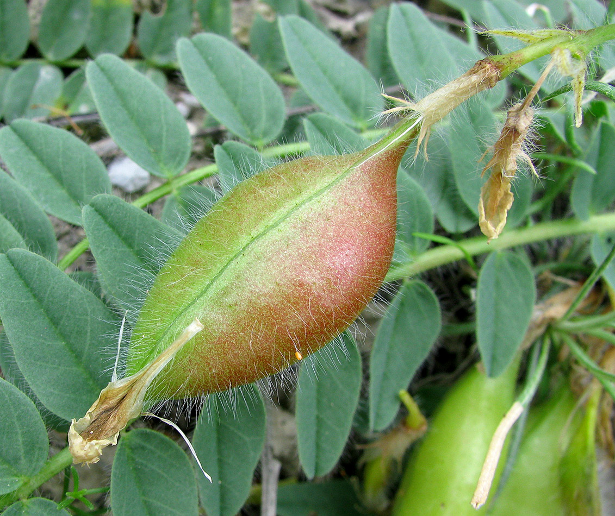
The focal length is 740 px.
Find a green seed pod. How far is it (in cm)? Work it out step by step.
Location: (258, 284)
Endpoints: (71, 448), (418, 126)
Apparent span = √((418 − 71)² + (448 − 126)²) = 473 px
True span ≈ 4.2 cm
Distance = focal length × true span / apparent span = 740 × 4.2 / 473 = 6.6 cm
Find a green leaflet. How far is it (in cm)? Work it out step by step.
Location: (400, 348)
Endpoints: (372, 428), (423, 284)
Apparent span = √((423 − 372)² + (428 − 284)²) = 153 px
True span ≈ 1.8 cm
Distance = focal length × true span / apparent span = 740 × 1.8 / 153 = 8.7 cm
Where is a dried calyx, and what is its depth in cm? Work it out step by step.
Location: (507, 163)
Endpoints: (484, 234), (552, 60)
Apparent span = √((552 − 484)² + (234 − 60)²) = 187 px
True span ≈ 1.7 cm
Distance = focal length × true span / apparent span = 740 × 1.7 / 187 = 6.7 cm
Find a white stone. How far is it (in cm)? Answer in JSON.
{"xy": [128, 175], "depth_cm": 9.8}
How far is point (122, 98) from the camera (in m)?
0.083
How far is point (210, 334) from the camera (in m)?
0.063
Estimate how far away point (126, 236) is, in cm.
7.4
